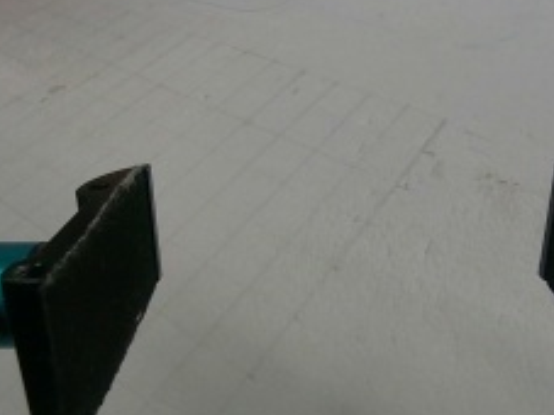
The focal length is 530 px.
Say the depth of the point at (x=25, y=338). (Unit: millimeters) 67mm
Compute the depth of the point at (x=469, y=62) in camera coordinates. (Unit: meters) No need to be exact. 0.26m
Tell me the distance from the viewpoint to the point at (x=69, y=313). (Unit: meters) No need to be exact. 0.07m
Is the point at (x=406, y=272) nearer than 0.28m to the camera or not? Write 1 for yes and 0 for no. 1
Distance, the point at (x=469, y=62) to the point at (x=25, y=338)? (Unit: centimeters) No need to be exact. 25cm
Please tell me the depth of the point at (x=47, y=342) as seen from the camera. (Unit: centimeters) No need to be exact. 7cm
